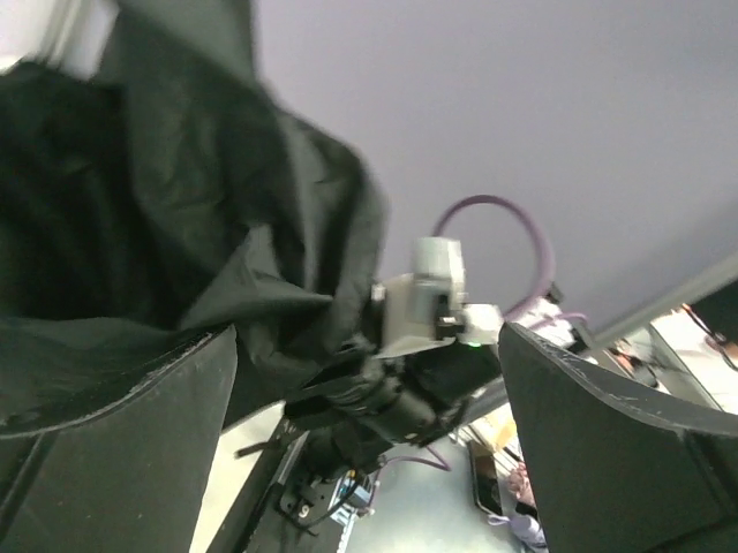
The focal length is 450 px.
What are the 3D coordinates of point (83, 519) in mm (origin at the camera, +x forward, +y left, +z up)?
(72, 46, -38)

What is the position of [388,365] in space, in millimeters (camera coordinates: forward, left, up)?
(328, -11, -62)

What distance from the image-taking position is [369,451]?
1.873ft

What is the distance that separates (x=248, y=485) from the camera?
0.579m

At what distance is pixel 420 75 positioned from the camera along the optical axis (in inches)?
26.30

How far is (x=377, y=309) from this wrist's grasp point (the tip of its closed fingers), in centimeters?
14.3

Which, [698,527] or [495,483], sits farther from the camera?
[495,483]

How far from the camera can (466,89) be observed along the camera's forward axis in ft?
2.170

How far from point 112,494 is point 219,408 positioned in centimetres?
5.3

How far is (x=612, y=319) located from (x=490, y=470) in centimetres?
40.8

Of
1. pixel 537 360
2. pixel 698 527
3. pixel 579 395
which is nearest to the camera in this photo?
pixel 698 527

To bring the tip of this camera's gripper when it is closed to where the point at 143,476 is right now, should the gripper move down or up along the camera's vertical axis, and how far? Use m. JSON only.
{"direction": "down", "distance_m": 0.021}

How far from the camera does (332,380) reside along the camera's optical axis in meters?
0.283

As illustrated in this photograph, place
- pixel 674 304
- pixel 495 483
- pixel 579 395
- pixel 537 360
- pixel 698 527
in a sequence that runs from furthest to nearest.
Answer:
pixel 495 483 > pixel 674 304 > pixel 537 360 > pixel 579 395 > pixel 698 527

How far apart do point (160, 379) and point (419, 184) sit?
2.234ft

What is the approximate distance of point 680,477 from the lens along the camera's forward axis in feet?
0.202

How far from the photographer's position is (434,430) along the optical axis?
0.377 m

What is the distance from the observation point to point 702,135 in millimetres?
616

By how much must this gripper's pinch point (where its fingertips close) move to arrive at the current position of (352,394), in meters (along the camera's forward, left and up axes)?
(0.161, 0.012, -0.061)

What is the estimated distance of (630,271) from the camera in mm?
720

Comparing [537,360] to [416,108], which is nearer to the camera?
[537,360]

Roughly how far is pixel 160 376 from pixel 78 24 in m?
0.917

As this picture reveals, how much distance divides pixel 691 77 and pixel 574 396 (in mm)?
692

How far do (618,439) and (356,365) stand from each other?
206mm

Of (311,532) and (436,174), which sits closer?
(311,532)

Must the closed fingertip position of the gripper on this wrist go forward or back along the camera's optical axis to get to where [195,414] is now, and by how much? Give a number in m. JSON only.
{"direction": "back", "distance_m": 0.036}

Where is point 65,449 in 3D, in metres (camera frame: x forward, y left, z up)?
(0.066, 0.046, -0.025)
